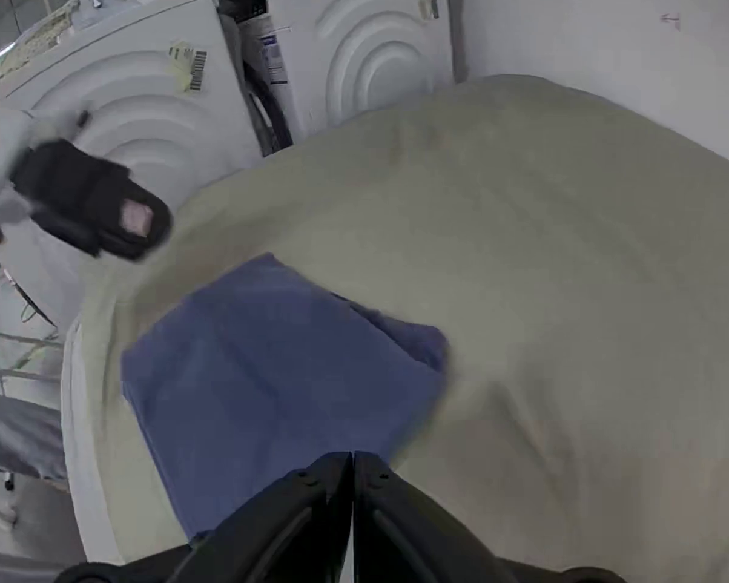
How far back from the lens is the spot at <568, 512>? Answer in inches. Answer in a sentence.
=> The range from the camera to the spot at <568, 512> is 5.8 inches.
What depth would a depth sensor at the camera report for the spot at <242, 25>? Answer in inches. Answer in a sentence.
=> The spot at <242, 25> has a depth from the camera of 21.4 inches.
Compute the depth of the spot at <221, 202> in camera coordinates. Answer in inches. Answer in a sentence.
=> In this image, the depth of the spot at <221, 202> is roughly 17.8 inches.
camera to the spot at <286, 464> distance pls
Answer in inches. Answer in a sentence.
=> The spot at <286, 464> appears at a camera distance of 7.6 inches.
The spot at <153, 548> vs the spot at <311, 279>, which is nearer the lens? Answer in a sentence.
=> Comparing how far the spot at <153, 548> and the spot at <311, 279> are from the camera, the nearer is the spot at <153, 548>.
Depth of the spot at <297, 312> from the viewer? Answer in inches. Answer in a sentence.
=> The distance from the camera to the spot at <297, 312> is 10.9 inches.
